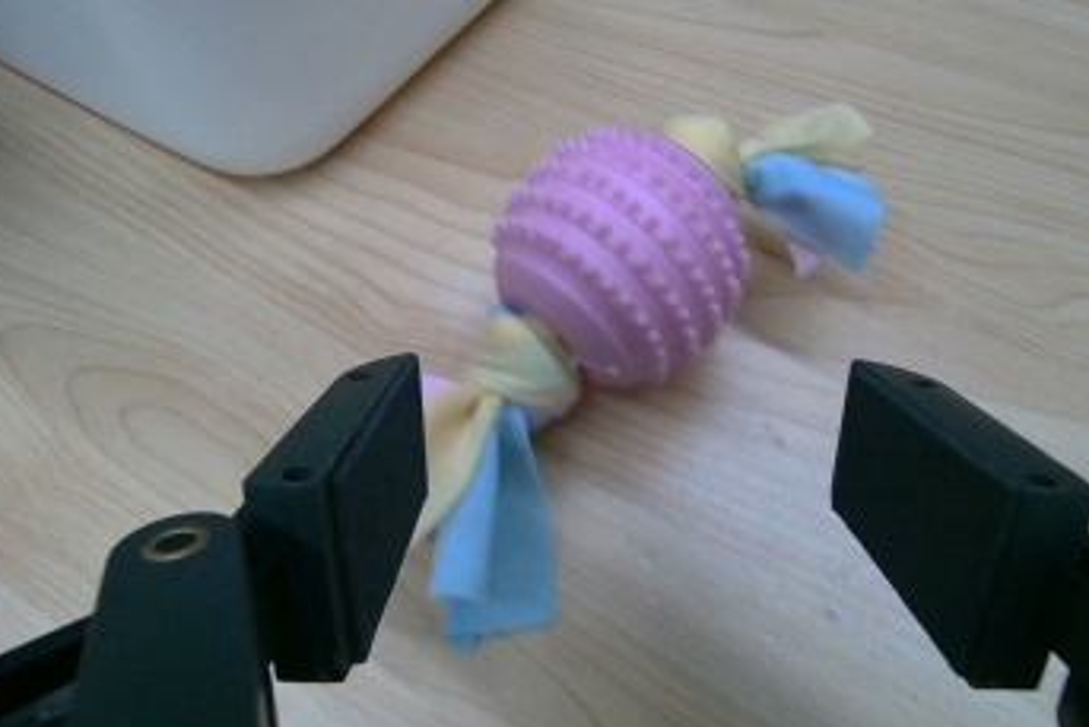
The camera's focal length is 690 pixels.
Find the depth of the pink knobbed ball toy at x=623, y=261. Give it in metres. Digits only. 0.135
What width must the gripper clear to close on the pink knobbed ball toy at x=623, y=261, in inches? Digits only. 2.1
